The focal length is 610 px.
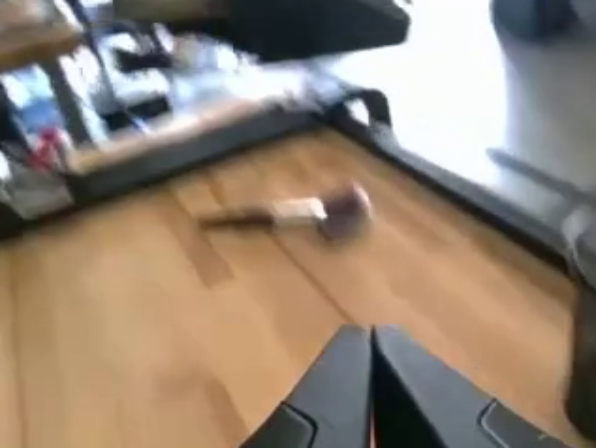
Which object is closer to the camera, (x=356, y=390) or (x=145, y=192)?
(x=356, y=390)

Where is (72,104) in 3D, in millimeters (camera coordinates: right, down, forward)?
(-561, -296, 1559)

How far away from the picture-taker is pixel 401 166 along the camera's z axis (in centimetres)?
56.4

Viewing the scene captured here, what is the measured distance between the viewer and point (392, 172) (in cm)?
57.0

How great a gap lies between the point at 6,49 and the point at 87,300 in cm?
118.3

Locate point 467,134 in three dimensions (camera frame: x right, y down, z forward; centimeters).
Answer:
(69.4, -36.4, 249.6)

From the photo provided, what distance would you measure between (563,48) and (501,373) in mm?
3189

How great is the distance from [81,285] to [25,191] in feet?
0.547

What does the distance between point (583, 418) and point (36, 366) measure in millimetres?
351

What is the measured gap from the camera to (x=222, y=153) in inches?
25.74

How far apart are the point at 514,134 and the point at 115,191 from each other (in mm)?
2097

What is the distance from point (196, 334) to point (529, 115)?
2411 mm

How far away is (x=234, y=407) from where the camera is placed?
0.360 m

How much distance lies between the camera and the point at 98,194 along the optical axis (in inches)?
24.31

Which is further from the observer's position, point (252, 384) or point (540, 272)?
point (540, 272)

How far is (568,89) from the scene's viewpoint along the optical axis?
2684 mm

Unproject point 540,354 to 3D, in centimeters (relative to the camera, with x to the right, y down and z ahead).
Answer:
(14.2, 7.6, 34.8)

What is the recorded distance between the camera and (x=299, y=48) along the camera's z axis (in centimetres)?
26.9

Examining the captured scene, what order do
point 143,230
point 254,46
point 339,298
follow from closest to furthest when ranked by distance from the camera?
point 254,46 < point 339,298 < point 143,230

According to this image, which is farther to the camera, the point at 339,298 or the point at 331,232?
the point at 331,232

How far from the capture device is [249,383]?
37.4cm

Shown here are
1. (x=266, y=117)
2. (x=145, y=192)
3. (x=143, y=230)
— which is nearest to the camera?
(x=143, y=230)

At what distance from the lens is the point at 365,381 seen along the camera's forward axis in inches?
3.12
